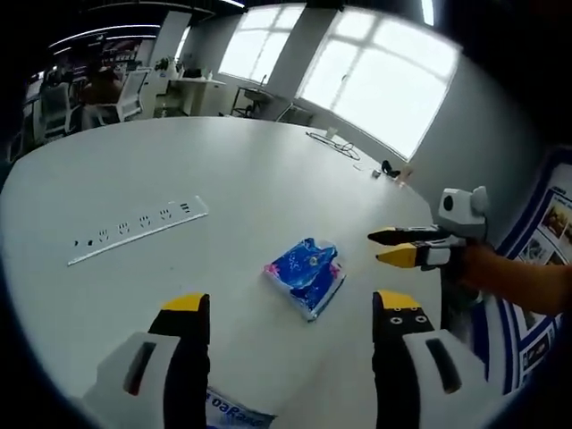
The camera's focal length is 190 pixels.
Can you tell if the point at 233,178 is closer to the camera than the point at 413,120? (Y/N)
Y
checking depth order, the point at 307,366 or the point at 167,116 nearer the camera? Answer in a sentence.
It's the point at 307,366.
Camera-to-point at 318,156 range? Answer in a sentence.
It's roughly 86 cm from the lens.
depth from camera for the point at 334,75
Tell me briefly.
Close to 196 cm.
Estimate the distance between the camera and the point at 246,116. Tell me briefly.
About 257 cm from the camera.
